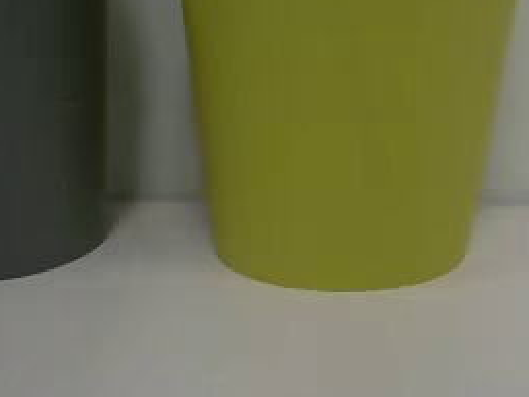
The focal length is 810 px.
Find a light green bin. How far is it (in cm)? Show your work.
Pixel: (348, 29)
Endpoints: (195, 75), (507, 31)
Size in pixels = √((507 − 195)² + (75 − 31)²) = 315 px
Real size ≈ 16.5 cm
Distance from the camera = focal length × real size / size in pixels = 810 × 16.5 / 315 = 42.4 cm
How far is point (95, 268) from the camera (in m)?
0.515
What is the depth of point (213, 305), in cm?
45.1
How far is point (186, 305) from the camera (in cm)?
45.4
